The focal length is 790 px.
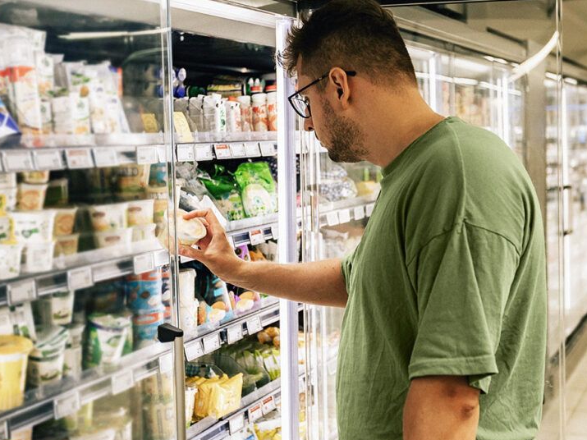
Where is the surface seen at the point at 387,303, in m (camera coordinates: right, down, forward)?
(0.18, 0.16, 1.47)

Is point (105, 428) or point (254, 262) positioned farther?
point (254, 262)

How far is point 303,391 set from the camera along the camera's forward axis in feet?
9.64

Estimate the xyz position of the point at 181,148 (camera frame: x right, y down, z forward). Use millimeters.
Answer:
(-335, -215, 2348)

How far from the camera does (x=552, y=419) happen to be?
2.81 m

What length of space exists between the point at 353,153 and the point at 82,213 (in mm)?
590

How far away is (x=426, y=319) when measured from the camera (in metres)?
1.34

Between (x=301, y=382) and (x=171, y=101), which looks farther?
(x=301, y=382)

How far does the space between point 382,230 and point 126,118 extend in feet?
2.13

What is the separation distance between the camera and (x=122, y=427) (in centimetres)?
179

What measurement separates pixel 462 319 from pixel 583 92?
340 inches

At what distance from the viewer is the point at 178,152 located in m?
2.33

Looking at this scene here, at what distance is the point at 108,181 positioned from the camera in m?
1.71

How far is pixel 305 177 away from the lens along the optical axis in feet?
9.05

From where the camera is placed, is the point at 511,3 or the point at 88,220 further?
the point at 511,3

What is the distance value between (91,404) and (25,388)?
0.19 meters

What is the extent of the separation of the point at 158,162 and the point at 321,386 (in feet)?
4.92

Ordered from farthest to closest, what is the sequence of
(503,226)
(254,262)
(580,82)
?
1. (580,82)
2. (254,262)
3. (503,226)

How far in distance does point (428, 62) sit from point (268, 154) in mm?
771

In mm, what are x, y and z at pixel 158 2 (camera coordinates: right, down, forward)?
(-297, -480, 1724)

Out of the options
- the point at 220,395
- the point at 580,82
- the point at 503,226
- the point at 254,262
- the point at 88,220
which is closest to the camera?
the point at 503,226

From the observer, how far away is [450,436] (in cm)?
134

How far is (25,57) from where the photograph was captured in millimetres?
1518
